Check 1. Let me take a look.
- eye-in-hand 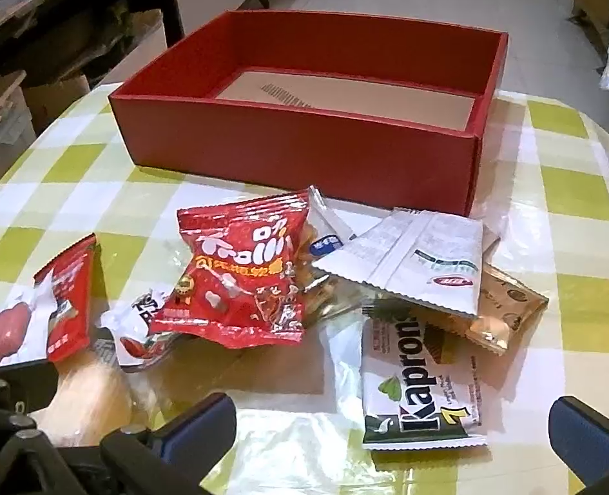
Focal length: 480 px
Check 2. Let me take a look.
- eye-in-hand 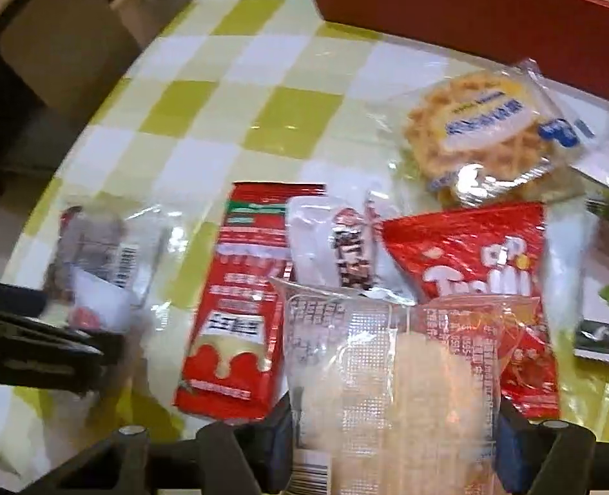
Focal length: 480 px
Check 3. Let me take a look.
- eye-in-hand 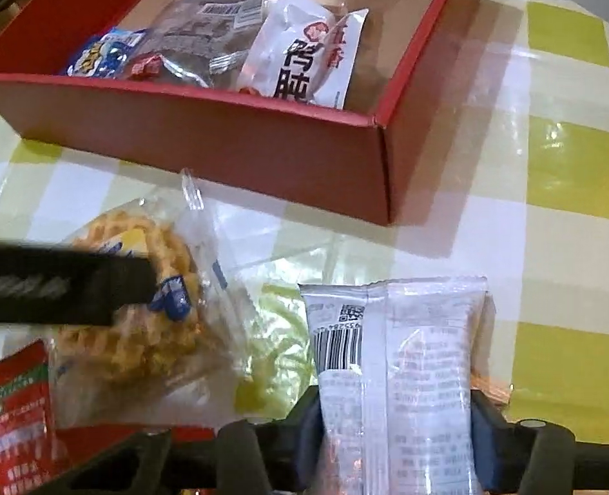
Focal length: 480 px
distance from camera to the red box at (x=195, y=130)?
Approximately 20.0 centimetres.
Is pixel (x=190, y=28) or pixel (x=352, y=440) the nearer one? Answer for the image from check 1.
Pixel (x=352, y=440).
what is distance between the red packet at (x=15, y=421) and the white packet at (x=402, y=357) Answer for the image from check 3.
Approximately 20.3 centimetres.
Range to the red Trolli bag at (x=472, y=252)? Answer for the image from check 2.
Approximately 21.7 centimetres.
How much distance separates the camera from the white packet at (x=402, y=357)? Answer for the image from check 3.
Approximately 12.9 centimetres.
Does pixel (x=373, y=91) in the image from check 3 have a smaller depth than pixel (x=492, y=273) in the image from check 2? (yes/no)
No.
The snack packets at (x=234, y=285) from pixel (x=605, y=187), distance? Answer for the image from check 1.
Approximately 28.6 centimetres.
